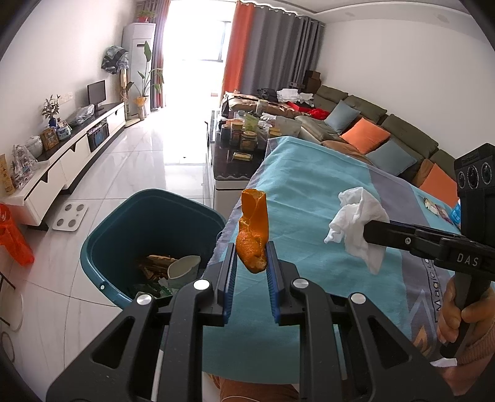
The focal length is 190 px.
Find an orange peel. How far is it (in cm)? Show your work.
Location: (254, 229)
Edges: (238, 230), (268, 232)
Size in pixels = sqrt((268 - 238)**2 + (232 - 230)**2) = 30 px
True size ~ 2.0 cm
Depth = focal length * true size / size in pixels = 190 * 2.0 / 30 = 12.7 cm
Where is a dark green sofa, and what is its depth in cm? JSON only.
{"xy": [399, 130], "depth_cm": 144.1}
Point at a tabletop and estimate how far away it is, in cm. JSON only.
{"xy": [309, 192], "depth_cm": 27.1}
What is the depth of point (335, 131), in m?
2.06
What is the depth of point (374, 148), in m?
1.61
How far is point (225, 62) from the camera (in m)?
2.84
